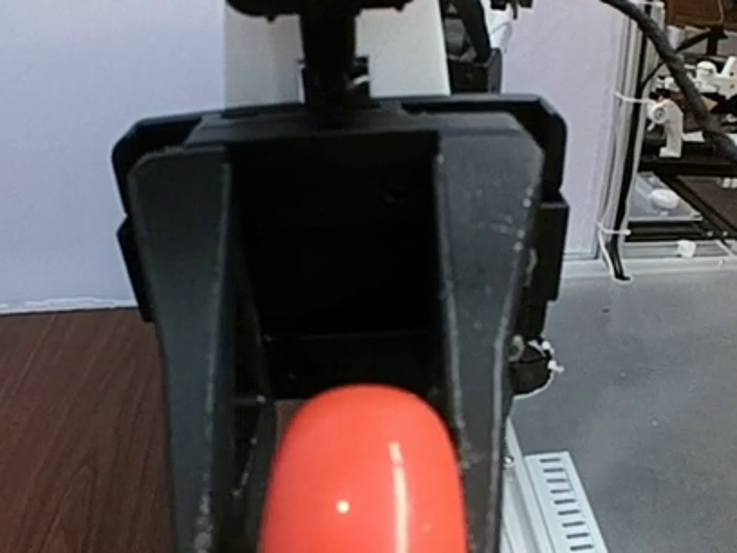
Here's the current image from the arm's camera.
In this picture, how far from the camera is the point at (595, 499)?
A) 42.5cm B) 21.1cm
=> A) 42.5cm
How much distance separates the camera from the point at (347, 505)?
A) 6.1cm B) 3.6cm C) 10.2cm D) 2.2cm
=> A) 6.1cm
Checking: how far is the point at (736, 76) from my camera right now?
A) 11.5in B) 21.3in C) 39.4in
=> C) 39.4in
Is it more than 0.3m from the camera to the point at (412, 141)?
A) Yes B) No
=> B) No
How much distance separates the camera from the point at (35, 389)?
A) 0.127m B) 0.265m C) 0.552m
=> C) 0.552m
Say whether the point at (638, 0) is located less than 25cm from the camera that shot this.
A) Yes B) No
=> B) No
